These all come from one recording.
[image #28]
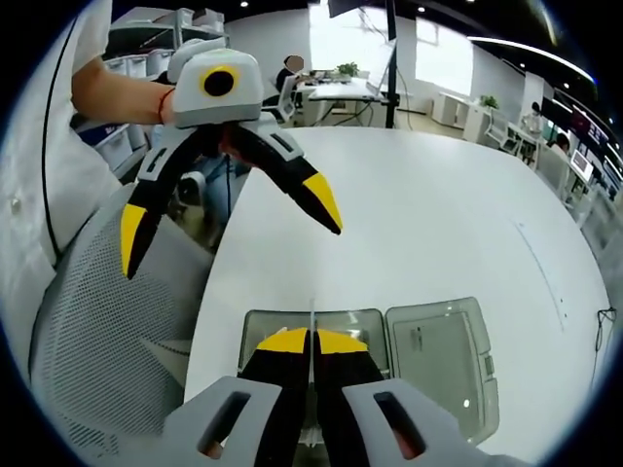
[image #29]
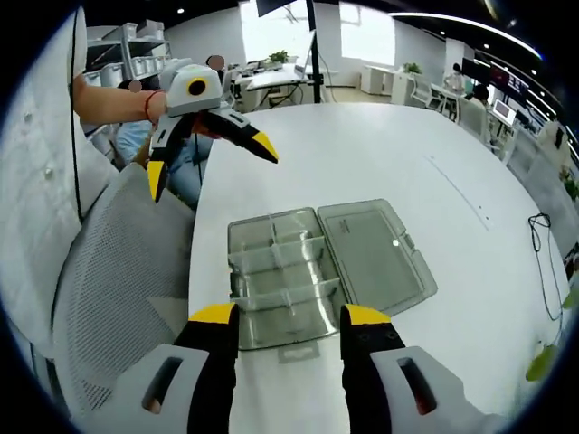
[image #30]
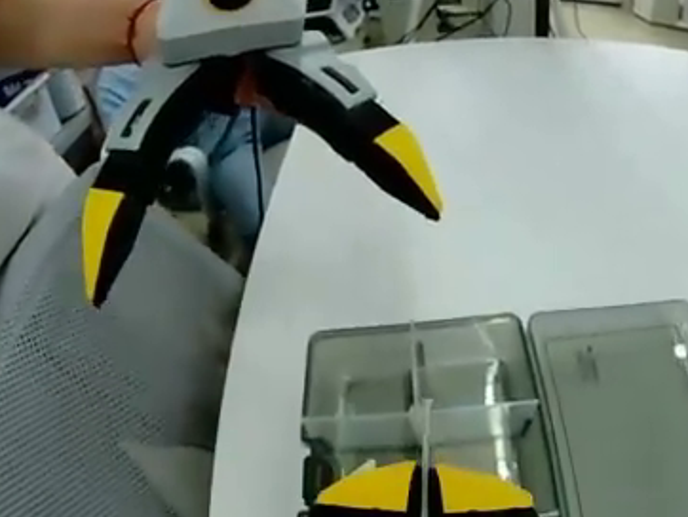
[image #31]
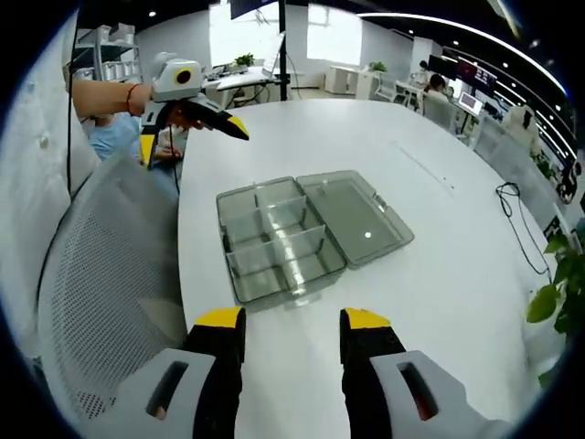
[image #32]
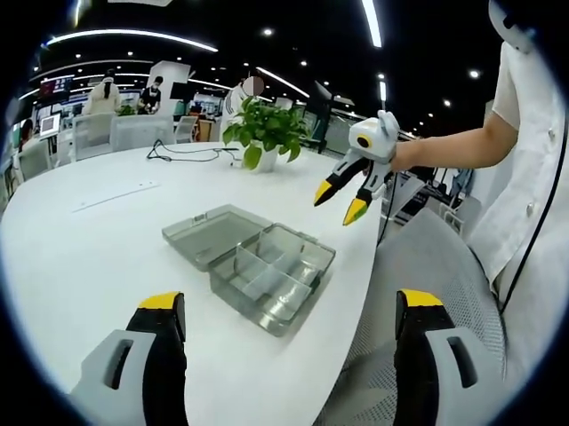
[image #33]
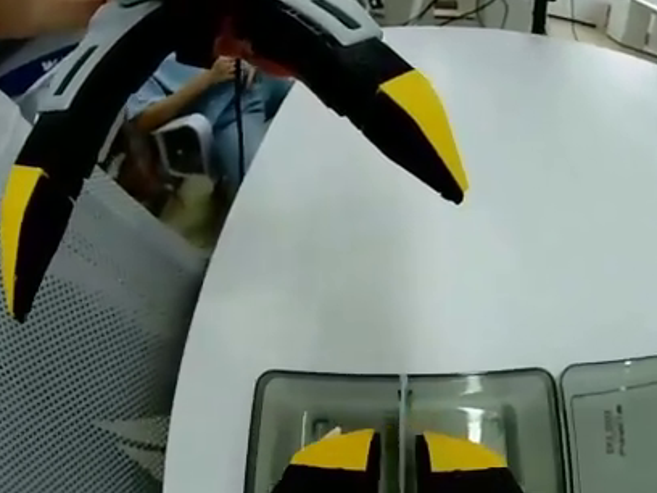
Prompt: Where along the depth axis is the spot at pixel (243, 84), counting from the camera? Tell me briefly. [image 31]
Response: 65.7 cm.

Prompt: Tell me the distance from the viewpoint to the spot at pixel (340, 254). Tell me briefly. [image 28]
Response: 25.7 cm from the camera.

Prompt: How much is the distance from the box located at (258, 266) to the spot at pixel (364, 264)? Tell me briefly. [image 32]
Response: 22.7 cm

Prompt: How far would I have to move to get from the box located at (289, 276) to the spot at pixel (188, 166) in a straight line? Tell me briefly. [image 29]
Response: Somewhere around 97.3 cm.

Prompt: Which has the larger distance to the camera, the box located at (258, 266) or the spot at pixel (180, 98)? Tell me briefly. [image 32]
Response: The more distant is the spot at pixel (180, 98).

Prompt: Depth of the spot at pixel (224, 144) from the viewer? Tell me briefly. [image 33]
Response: About 87.5 cm from the camera.

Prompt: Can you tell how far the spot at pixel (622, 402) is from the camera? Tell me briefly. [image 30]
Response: I'd say 16.2 cm.

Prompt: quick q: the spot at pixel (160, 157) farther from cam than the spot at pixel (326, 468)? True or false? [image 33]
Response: true

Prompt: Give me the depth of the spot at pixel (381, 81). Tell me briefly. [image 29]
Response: I'd estimate 319.1 cm.

